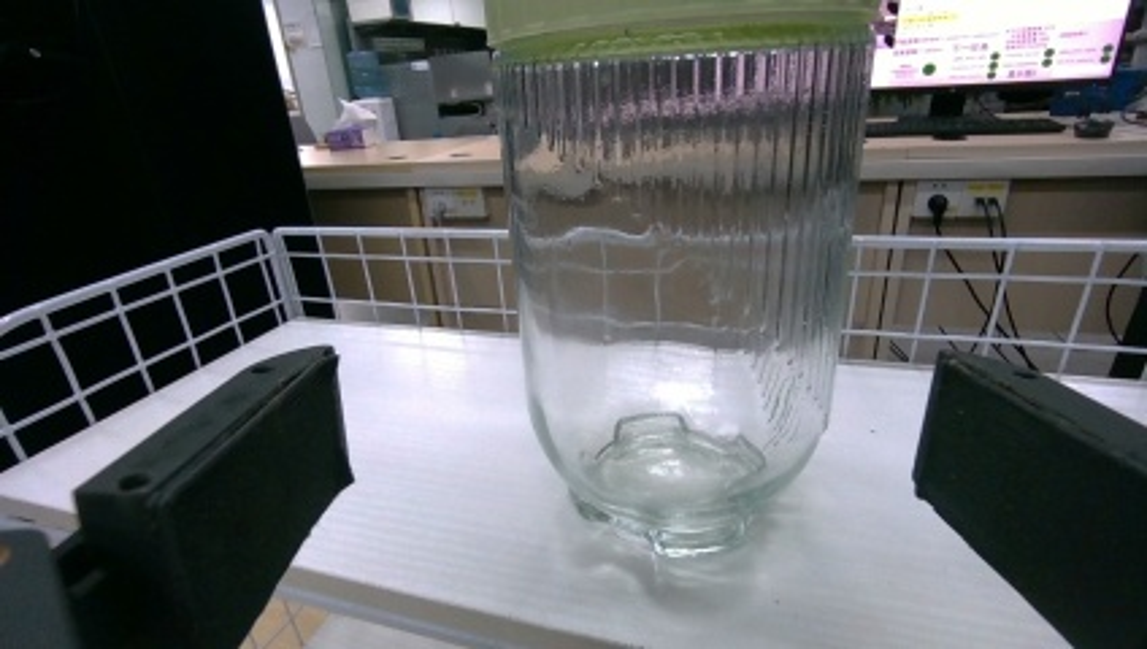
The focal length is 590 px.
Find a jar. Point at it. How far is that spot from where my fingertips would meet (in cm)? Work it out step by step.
Where the fingertips would meet: pixel (619, 358), depth ≈ 11.2 cm
Jar: pixel (685, 296), depth ≈ 11.9 cm
Forward = object depth - fingertip depth = 11.9 - 11.2 = 0.7 cm
Right of the fingertips ≈ 1.4 cm
Down from the fingertips ≈ -1.2 cm
Total distance = √(forward² + right² + down²) = √(0.7² + 1.4² + (-1.2)²) = 2.0 cm
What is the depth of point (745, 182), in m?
0.110
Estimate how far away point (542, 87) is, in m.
0.116
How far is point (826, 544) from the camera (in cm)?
15.2
